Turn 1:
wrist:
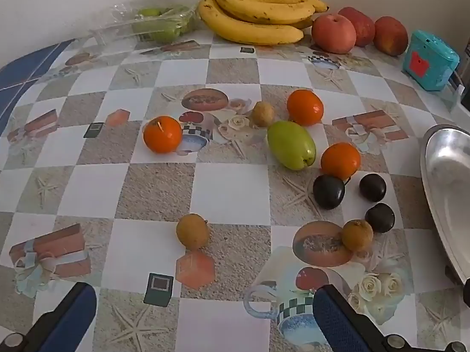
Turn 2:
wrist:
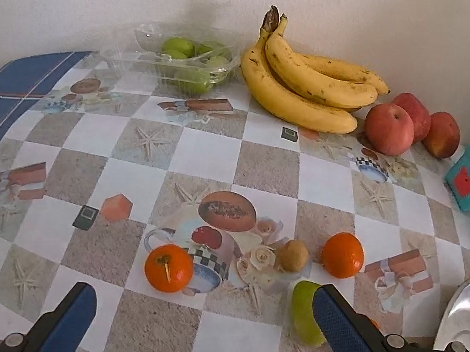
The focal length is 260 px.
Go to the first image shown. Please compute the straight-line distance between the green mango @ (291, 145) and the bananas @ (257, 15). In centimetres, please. 25.4
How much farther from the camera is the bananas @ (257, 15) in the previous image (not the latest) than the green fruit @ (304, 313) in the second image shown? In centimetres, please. 13.6
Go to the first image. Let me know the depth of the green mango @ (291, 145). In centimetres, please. 20.3
